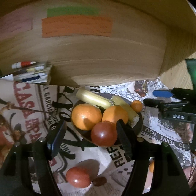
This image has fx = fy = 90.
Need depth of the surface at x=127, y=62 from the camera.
The depth is 32.1 centimetres.
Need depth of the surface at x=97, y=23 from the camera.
The depth is 20.4 centimetres.
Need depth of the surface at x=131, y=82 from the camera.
The depth is 38.4 centimetres.
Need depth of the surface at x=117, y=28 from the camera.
The depth is 22.7 centimetres.
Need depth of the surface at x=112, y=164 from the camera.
The depth is 15.5 centimetres.
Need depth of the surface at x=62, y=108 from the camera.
The depth is 24.9 centimetres.
